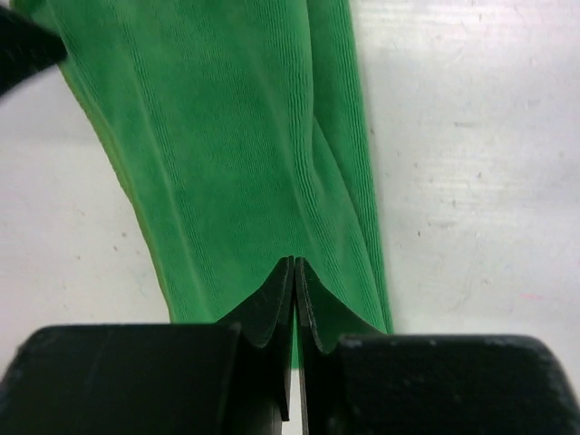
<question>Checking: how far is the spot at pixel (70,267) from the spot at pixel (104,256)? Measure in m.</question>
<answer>0.037 meters</answer>
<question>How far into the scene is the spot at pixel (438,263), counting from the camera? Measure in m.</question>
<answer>0.221 meters</answer>
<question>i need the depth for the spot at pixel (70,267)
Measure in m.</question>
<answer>0.278 meters</answer>
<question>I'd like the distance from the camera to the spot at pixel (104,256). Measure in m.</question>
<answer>0.267 meters</answer>
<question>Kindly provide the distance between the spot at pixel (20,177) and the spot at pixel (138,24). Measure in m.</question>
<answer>0.152 meters</answer>
